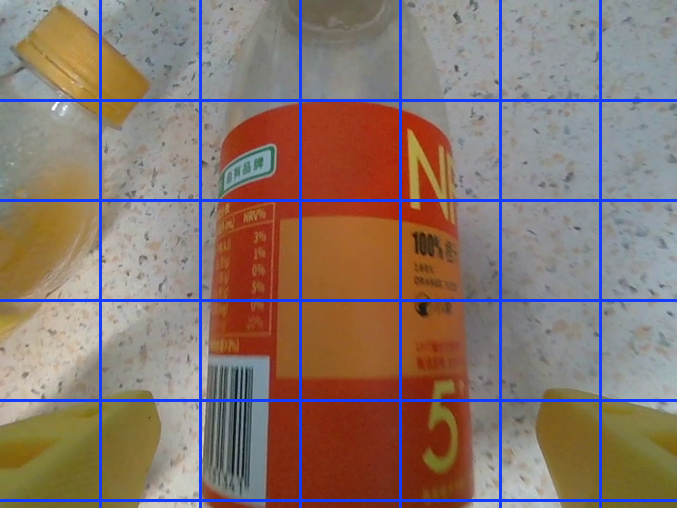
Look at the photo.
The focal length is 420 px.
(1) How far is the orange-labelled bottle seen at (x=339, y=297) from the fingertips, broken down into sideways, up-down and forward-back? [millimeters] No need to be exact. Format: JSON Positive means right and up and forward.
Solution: {"right_mm": -2, "up_mm": 34, "forward_mm": -6}
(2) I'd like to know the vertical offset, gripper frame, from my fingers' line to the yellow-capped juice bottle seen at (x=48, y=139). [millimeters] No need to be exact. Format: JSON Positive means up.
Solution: {"up_mm": 51}
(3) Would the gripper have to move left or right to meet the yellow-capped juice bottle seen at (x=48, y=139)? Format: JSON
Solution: {"value": "left"}
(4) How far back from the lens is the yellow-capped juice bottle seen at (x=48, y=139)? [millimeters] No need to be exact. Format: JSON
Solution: {"value_mm": 119}
